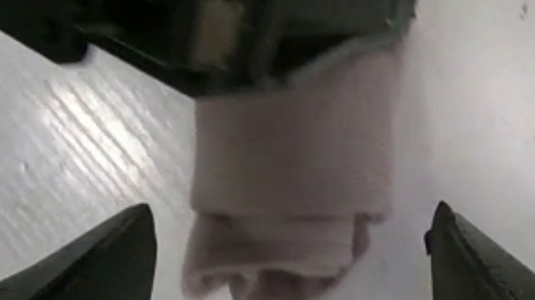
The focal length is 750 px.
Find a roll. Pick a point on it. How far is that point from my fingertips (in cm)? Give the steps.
Where the fingertips would meet: pixel (289, 228), depth ≈ 14.9 cm
Roll: pixel (297, 182), depth ≈ 16.7 cm
Ahead = object depth - fingertip depth = 16.7 - 14.9 = 1.8 cm
Right of the fingertips ≈ 0.1 cm
Down from the fingertips ≈ -0.8 cm
Straight-line distance = √(ahead² + right² + down²) = √(1.8² + 0.1² + (-0.8)²) = 2.0 cm
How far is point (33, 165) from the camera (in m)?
0.202
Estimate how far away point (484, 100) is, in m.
0.197
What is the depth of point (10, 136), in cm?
20.2
